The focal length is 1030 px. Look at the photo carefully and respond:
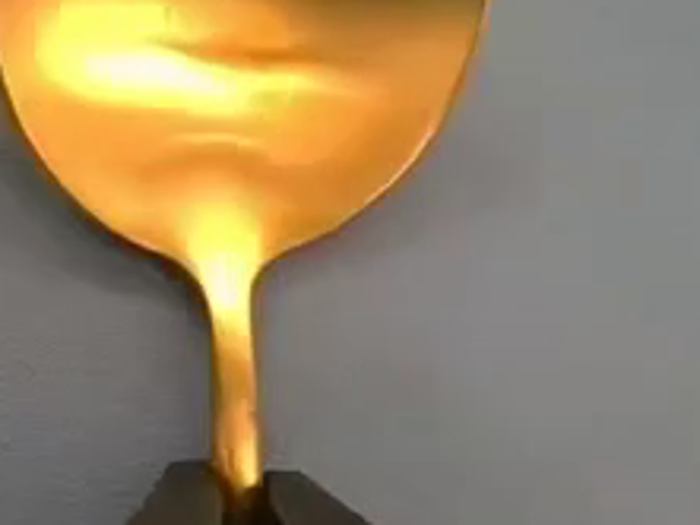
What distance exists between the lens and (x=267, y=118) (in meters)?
0.10

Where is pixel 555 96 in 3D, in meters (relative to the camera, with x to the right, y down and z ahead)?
(0.020, -0.017, 0.112)

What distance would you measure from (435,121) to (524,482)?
0.124 ft

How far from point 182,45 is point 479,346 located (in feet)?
0.14

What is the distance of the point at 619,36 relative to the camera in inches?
4.52

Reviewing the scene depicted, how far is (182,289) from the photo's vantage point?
0.324ft

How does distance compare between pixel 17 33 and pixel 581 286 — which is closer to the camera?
pixel 17 33

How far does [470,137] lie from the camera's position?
0.11 m

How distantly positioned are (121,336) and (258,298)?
1.4cm

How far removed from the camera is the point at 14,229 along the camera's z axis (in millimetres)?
94

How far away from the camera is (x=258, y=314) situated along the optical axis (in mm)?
101

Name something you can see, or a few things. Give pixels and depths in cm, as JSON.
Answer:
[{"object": "gold spoon", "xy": [235, 23], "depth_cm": 9.6}]

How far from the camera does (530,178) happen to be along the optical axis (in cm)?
11.1

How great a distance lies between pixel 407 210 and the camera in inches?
4.20

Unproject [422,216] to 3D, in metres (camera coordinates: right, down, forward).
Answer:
(0.007, -0.004, 0.107)

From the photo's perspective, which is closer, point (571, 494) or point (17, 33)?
point (17, 33)

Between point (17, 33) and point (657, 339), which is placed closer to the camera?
point (17, 33)

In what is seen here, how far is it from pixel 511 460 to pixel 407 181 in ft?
0.10
